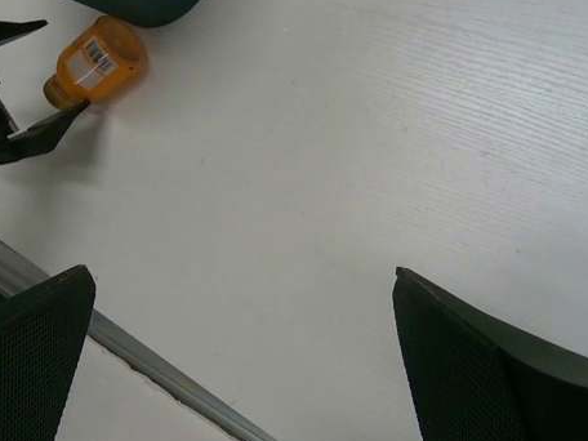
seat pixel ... not in this picture
depth to the surface at (283, 411) ... 17.8 inches
orange bottle (x, y) ... (101, 59)
distance camera to the surface at (561, 319) ... 14.3 inches
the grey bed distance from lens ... not found
